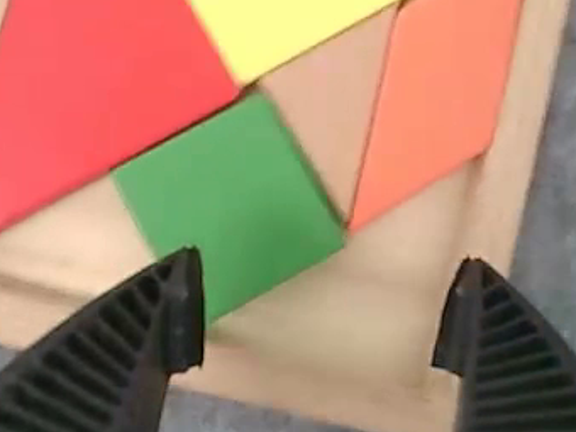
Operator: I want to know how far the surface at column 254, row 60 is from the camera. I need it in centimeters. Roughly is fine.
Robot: Approx. 16 centimeters.
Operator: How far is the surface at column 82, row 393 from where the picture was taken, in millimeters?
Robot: Approx. 95 millimeters.
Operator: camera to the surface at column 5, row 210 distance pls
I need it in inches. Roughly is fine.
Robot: Approx. 6 inches.
